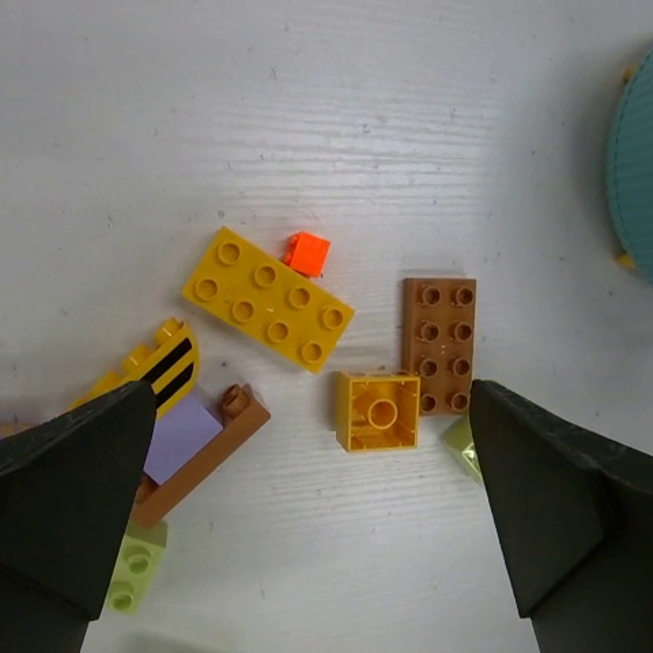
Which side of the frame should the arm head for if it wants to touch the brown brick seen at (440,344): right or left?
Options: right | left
right
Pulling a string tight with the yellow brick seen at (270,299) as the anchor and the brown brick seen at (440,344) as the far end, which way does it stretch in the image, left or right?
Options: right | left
right
